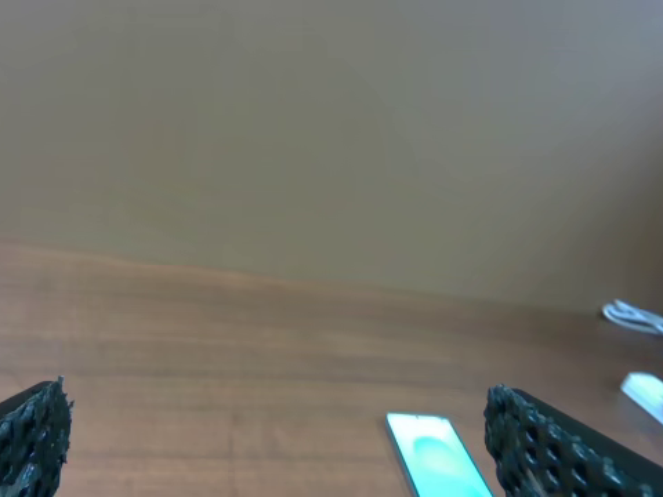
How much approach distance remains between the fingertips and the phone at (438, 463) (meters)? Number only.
0.197

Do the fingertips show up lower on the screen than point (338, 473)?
no

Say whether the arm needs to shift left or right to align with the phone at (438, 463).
right

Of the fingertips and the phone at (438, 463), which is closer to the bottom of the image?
the phone at (438, 463)

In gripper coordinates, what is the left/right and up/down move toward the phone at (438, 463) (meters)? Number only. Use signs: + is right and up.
[0.133, -0.267]

